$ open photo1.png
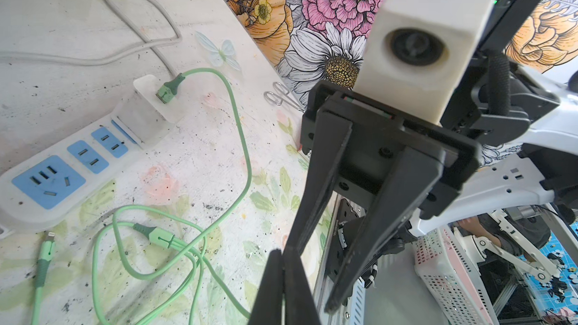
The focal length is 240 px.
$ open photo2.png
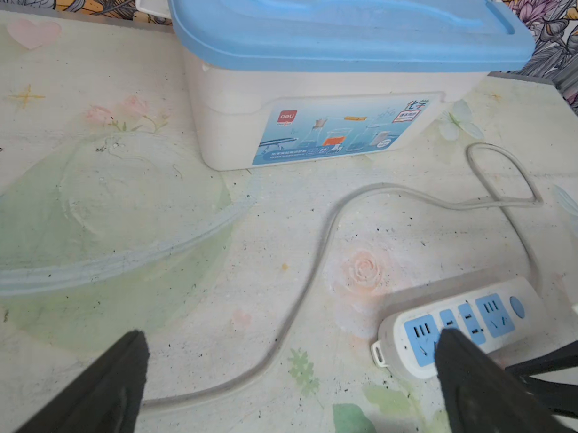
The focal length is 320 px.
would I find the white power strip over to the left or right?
Right
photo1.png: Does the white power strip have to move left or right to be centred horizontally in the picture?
Right
